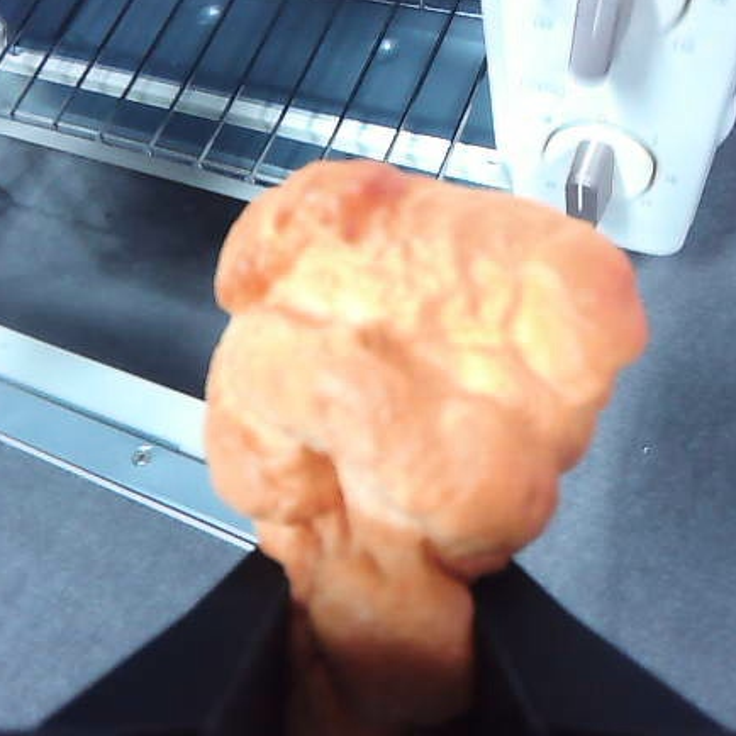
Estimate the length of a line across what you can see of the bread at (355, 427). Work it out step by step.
True span ≈ 4.1 cm
Edge pixels: (214, 358), (546, 521)
Span in pixels = √((546 - 214)² + (521 - 358)²) = 370 px
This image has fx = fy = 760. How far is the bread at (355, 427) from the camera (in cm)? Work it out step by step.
Distance = focal length × true span / span in pixels = 760 × 4.1 / 370 = 8.4 cm
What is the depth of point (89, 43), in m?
0.404
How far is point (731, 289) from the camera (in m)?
0.309
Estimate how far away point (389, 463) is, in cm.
7.8
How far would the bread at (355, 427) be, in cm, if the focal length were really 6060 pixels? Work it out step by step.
Distance = focal length × true span / span in pixels = 6060 × 4.1 / 370 = 67.2 cm
